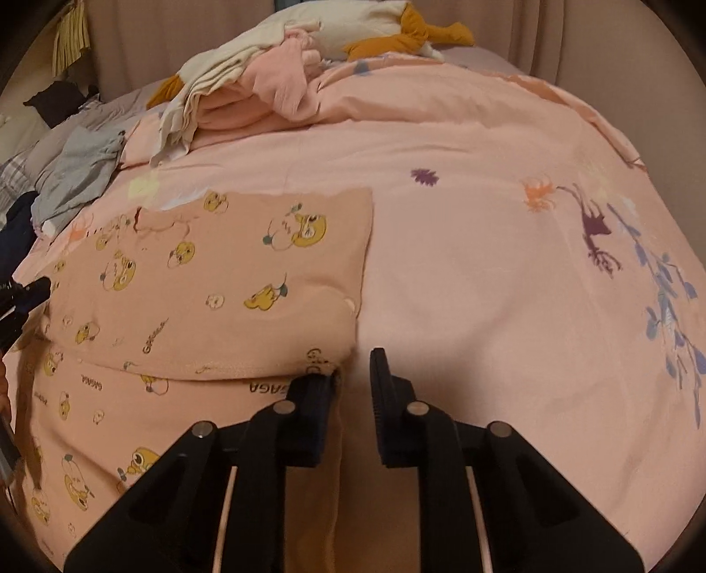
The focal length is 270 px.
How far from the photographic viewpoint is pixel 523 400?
11.0 centimetres

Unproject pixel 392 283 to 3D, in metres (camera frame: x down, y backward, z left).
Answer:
(-0.003, -0.158, -0.022)

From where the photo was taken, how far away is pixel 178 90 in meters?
0.45

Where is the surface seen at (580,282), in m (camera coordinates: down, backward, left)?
(-0.004, -0.152, -0.171)

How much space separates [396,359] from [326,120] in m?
0.33

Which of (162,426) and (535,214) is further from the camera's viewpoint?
(535,214)

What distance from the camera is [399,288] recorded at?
0.511 feet

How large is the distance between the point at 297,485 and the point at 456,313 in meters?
0.12

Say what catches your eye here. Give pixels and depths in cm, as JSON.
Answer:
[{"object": "bed", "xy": [485, 273], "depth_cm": 15.9}]

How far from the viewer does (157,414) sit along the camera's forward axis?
0.11 meters

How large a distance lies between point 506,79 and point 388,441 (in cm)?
56.2

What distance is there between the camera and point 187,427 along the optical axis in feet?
0.35

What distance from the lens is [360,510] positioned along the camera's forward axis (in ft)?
0.29

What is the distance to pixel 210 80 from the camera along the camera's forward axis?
224 mm

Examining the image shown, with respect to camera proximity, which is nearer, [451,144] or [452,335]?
[452,335]

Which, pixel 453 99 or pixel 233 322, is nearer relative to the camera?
pixel 233 322

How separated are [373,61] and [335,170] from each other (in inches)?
10.57

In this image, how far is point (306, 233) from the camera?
7.30 inches
